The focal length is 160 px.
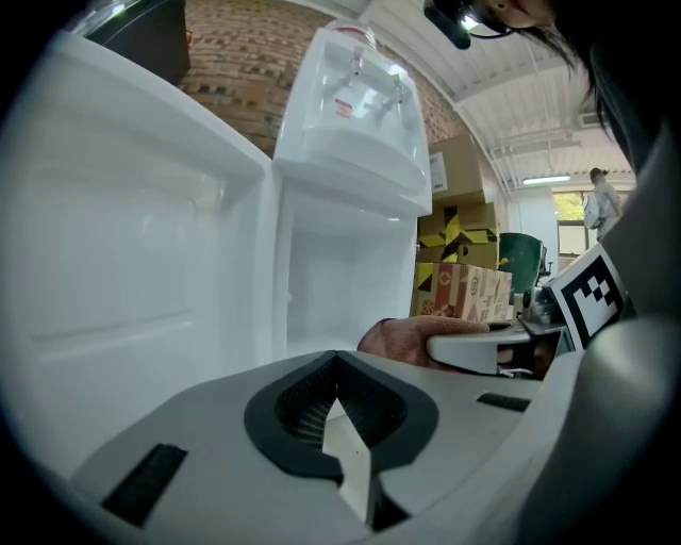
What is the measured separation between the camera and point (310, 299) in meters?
0.399

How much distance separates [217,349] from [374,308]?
1.085ft

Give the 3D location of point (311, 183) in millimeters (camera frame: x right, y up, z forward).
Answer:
(-41, 122, 206)

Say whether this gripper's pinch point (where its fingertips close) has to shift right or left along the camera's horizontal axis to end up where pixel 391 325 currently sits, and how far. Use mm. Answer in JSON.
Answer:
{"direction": "right", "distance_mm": 54}

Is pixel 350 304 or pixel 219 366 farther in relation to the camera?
pixel 350 304

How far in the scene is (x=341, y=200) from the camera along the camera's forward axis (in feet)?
0.782

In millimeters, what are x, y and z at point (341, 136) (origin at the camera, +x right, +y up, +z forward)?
(1, 168, 166)

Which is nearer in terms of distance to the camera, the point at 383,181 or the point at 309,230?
the point at 383,181

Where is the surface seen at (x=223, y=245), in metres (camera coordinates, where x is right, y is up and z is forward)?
(-0.125, 0.028, 0.150)

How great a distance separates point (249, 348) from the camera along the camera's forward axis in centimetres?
16.4

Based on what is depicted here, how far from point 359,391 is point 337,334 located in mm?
379

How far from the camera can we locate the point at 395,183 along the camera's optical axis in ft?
0.751

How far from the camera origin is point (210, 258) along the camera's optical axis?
0.138m

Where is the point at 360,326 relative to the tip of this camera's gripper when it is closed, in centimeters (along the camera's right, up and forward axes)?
(4.7, -10.0, 32.2)

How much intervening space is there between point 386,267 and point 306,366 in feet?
1.014

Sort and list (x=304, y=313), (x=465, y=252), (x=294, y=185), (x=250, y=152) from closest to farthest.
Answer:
(x=250, y=152) → (x=294, y=185) → (x=304, y=313) → (x=465, y=252)

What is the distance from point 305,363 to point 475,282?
0.471 meters

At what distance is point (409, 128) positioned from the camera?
282mm

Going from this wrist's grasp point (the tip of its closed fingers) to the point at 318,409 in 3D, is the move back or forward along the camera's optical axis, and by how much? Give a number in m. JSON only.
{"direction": "back", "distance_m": 0.031}

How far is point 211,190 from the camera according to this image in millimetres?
126

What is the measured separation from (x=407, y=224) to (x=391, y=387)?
0.316 meters

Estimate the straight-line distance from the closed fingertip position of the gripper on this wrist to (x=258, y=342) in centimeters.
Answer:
12.1

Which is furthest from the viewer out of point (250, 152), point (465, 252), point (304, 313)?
point (465, 252)

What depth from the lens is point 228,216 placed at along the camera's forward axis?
14.9 centimetres

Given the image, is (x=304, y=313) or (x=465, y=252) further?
(x=465, y=252)

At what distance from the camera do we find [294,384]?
64 millimetres

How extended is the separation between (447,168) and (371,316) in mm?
564
